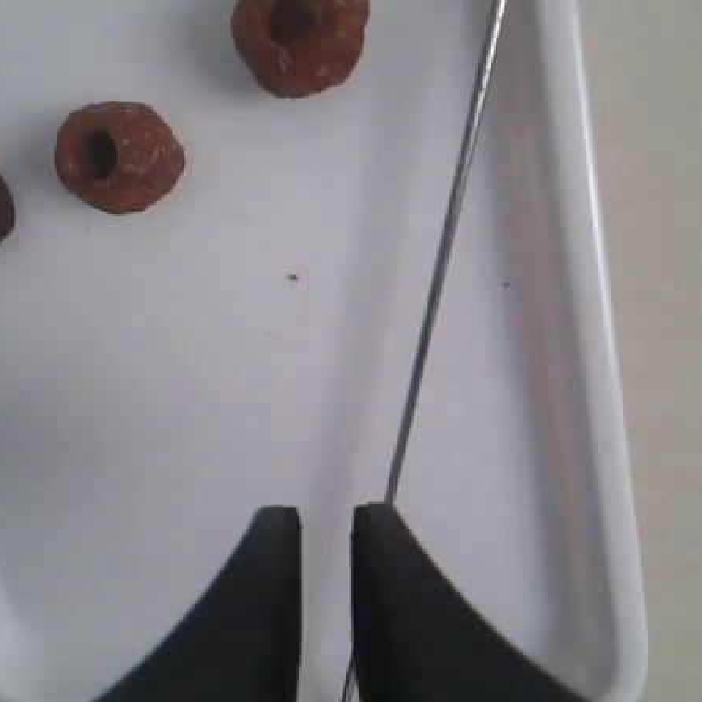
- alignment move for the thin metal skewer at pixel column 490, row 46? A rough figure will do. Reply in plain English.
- Aiming the tool tip at the thin metal skewer at pixel column 490, row 46 without moving forward requires 3 cm right and 8 cm up.
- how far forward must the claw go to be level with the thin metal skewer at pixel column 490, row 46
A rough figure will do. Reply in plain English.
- The approach depth from the fingertips to the thin metal skewer at pixel column 490, row 46 is about 6 cm.
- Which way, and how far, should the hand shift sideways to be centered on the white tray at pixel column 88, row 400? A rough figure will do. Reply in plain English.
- The side-to-side move that centers the gripper on the white tray at pixel column 88, row 400 is 6 cm left.
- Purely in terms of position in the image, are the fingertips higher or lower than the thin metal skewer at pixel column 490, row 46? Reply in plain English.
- In the image, the fingertips appear lower than the thin metal skewer at pixel column 490, row 46.
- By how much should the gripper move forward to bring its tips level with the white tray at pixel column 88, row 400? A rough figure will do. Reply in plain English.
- In the pointing direction, the distance still to close between the jaws and the white tray at pixel column 88, row 400 is 8 cm.
